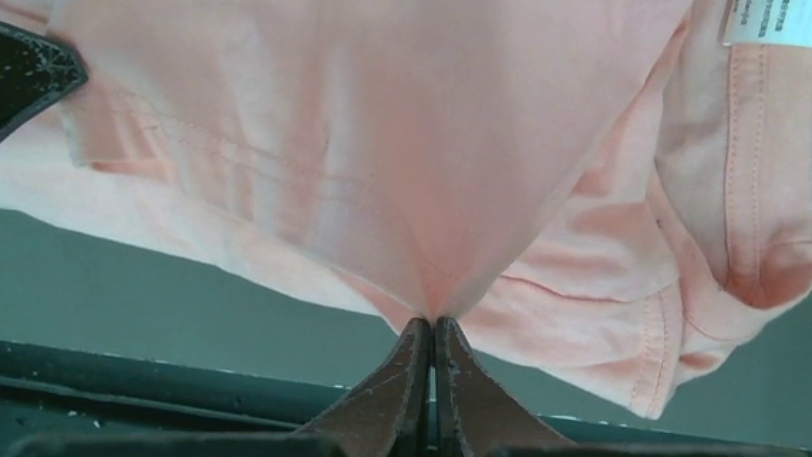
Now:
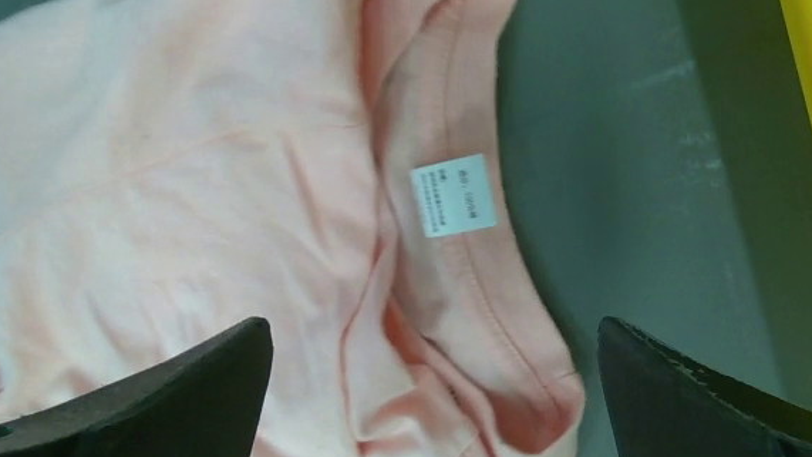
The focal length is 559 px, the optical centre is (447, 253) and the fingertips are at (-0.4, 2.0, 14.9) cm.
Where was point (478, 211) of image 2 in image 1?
out of view
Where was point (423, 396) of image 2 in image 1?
[641, 219]
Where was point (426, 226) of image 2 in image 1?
[743, 28]
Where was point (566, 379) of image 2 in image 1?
[803, 246]
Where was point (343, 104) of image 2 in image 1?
out of view
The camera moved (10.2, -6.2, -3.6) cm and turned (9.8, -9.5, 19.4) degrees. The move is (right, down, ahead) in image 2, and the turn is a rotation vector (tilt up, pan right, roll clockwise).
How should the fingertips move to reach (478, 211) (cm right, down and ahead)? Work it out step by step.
Same point in image 1: out of view, so can't triangulate
Depth by eye ≈ 18.6 cm
Right of the camera = (x - centre x) · depth / focal length = (478 - 447) · 18.6 / 559 = 1.0 cm
Down from the camera = (y - centre y) · depth / focal length = (211 - 253) · 18.6 / 559 = -1.4 cm
From the fingertips = (right, down, depth) - fingertips = (1.0, -1.4, 18.6) - (-0.4, 2.0, 14.9) = (1.4, -3.4, 3.7) cm
Between the fingers? no
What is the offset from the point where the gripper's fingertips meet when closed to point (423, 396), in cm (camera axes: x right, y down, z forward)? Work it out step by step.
Same point in image 1: (641, 219)
Lens distortion: small
Corrected for the turn = (641, 219) rotated by (-9.8, 9.5, -19.4) degrees = (741, 231)
Disparity in x = 741 - 423 = 318 px
Pixels from centre = 741 - 447 = 294 px
Depth = (focal length · move right - pixels from centre · move ahead) / disparity = (559 · 10.2 - 294 · (-3.6)) / 318 = (5701.8 - (-1058.4)) / 318 = 6760.2 / 318 = 21.3 cm
Right of the camera = (x - centre x) · depth / focal length = (423 - 447) · 21.3 / 559 = -0.9 cm
Down from the camera = (y - centre y) · depth / focal length = (396 - 253) · 21.3 / 559 = 5.4 cm
From the fingertips = (right, down, depth) - fingertips = (-0.9, 5.4, 21.3) - (-0.4, 2.0, 14.9) = (-0.5, 3.4, 6.4) cm
Between the fingers? no
